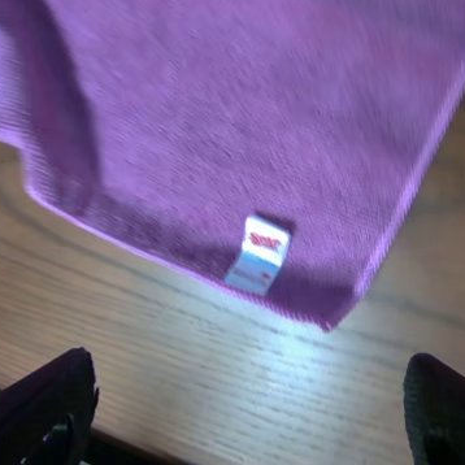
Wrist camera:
Check whether the width of the small white tag located at (252,274) is under 3.5 cm. Answer yes or no. Answer: yes
I'd like the real length of the small white tag located at (252,274), please. Report lengths in cm. Leave out the unit. Answer: 3.6
Estimate the distance between the camera and the purple microfibre cloth located at (196,112). Report lengths in cm. Leave out the unit. Answer: 20.0
